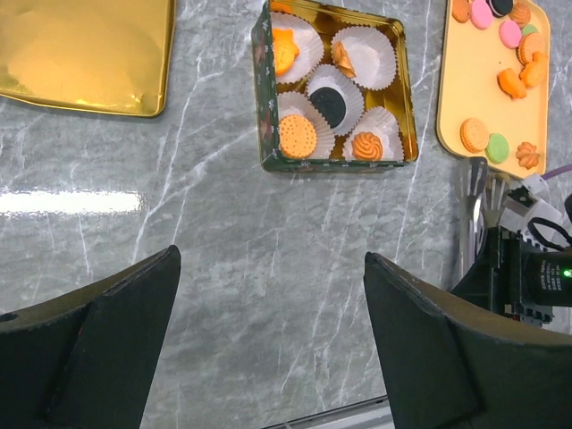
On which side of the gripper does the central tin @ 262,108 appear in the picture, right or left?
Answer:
Left.
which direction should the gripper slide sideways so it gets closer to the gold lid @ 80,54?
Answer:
Left.
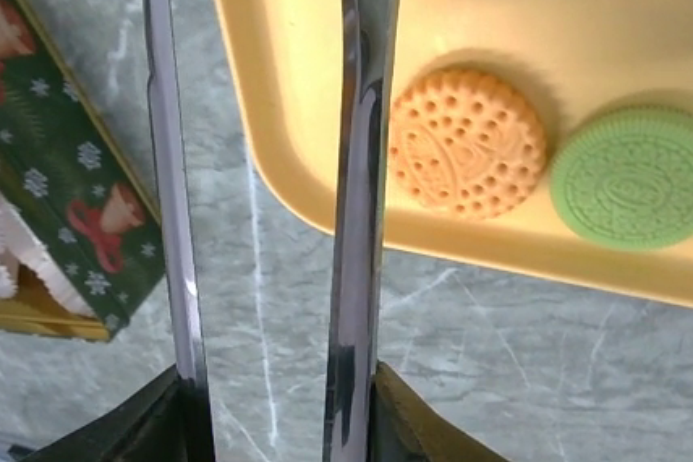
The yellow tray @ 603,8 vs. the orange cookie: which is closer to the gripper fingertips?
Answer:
The orange cookie.
